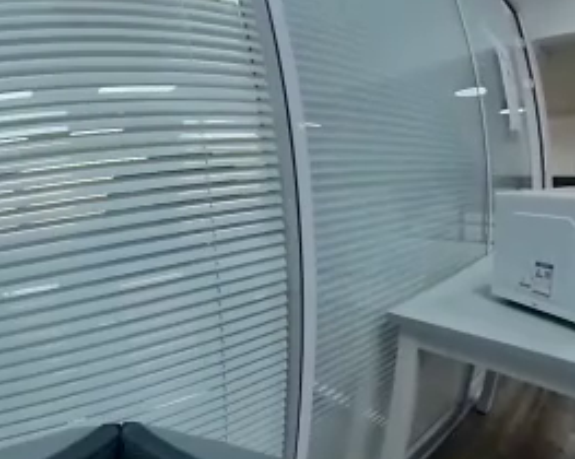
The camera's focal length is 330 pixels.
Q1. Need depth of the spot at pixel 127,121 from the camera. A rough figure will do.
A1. About 37 cm from the camera.

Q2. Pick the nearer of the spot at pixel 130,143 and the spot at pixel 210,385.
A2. The spot at pixel 130,143, I think.

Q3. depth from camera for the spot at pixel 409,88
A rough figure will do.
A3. Depth: 85 cm.

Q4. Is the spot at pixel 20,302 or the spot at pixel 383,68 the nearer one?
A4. Closer: the spot at pixel 20,302

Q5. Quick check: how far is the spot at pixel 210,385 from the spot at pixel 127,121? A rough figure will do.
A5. ~40 cm

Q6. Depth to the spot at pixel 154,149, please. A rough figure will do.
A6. 39 cm or so.

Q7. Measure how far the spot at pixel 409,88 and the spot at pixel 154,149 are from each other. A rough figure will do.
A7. That's roughly 69 cm.

